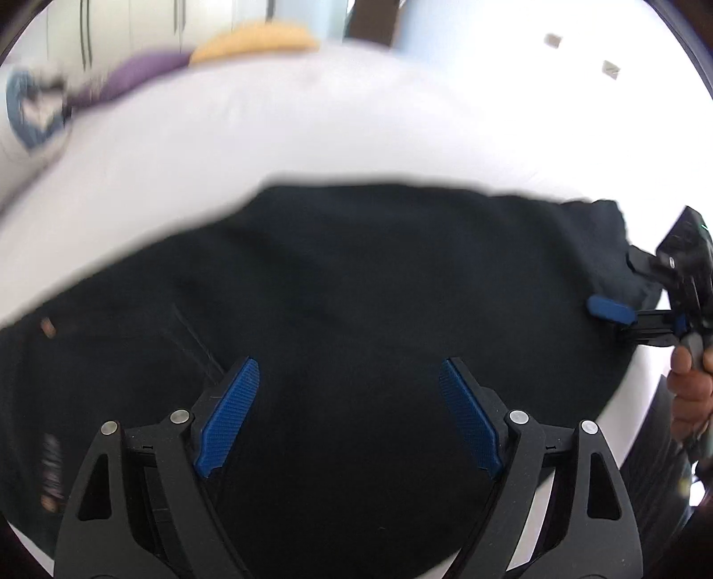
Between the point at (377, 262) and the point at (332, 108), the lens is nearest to the point at (377, 262).
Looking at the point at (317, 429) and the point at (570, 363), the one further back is the point at (570, 363).
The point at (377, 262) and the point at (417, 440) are 122 mm apart.
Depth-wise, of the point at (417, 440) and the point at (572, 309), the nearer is the point at (417, 440).
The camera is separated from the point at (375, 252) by 202 mm.
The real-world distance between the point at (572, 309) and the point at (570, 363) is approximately 59 mm.
